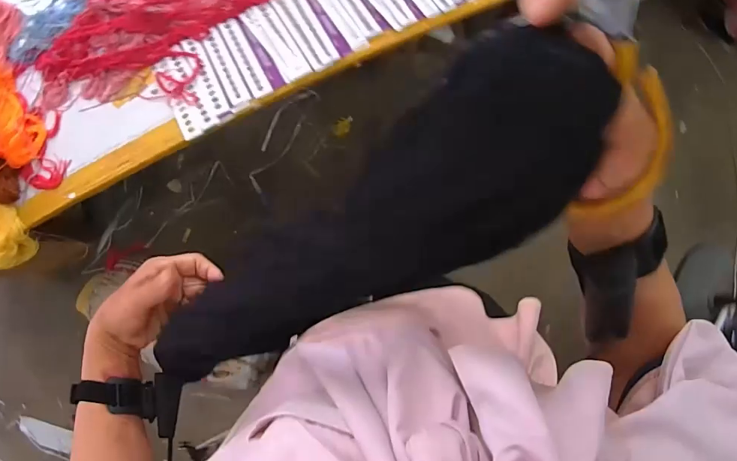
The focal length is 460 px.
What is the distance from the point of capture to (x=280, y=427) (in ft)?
0.878

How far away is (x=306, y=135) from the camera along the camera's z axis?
1320 millimetres

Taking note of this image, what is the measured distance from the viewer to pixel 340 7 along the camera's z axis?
2.304ft

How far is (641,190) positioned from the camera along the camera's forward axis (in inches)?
8.52

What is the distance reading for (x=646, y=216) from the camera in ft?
0.870

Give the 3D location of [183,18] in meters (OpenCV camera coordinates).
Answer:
(-0.307, -0.353, 0.673)

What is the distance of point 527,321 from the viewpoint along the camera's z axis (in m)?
0.494

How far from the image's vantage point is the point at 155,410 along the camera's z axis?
1.332ft

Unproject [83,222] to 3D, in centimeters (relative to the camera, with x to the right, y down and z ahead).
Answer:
(-91.4, -0.4, 129.1)

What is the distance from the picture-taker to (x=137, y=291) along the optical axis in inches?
14.10

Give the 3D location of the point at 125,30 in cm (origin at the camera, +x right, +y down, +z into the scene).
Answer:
(-41.2, -33.7, 65.6)

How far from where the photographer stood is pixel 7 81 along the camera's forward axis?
0.657m
